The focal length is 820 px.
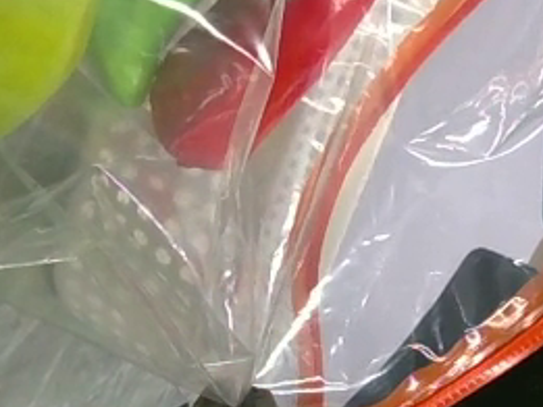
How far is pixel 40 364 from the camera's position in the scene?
37.1 cm

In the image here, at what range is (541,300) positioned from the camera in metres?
0.20

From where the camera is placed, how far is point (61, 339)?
0.39 m

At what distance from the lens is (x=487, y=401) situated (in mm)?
199
